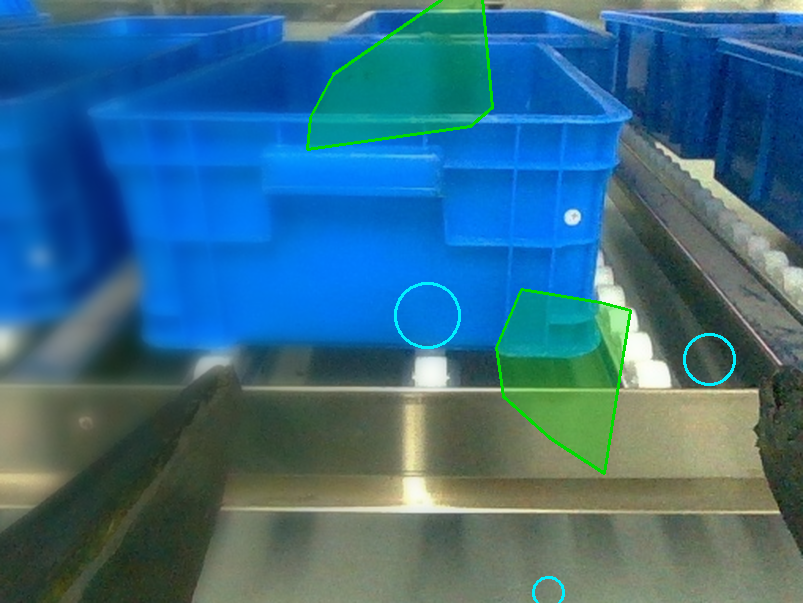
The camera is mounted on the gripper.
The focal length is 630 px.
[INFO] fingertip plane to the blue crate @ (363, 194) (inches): 9.8
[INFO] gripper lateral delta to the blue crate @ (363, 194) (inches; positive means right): -2.1
